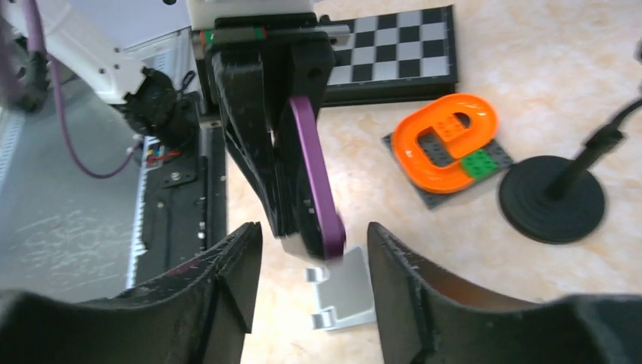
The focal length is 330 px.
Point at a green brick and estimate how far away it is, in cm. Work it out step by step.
Position in the image: (480, 166)
Opposite edges: (466, 171), (491, 157)
Size in pixels = √((491 − 466)² + (171 − 157)²) = 29 px
Real size ≈ 3.7 cm
Depth = focal length × real size ÷ size in pixels = 330 × 3.7 ÷ 29 = 42.1 cm
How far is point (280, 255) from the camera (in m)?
0.462
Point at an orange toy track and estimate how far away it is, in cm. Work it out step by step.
Position in the image: (437, 180)
Opposite edges: (402, 120), (471, 152)
Size in pixels = √((471 − 402)² + (152 − 120)²) = 76 px
Real size ≈ 10.3 cm
Depth = focal length × real size ÷ size in pixels = 330 × 10.3 ÷ 76 = 44.7 cm
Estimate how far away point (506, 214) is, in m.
0.399
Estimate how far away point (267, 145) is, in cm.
18.6
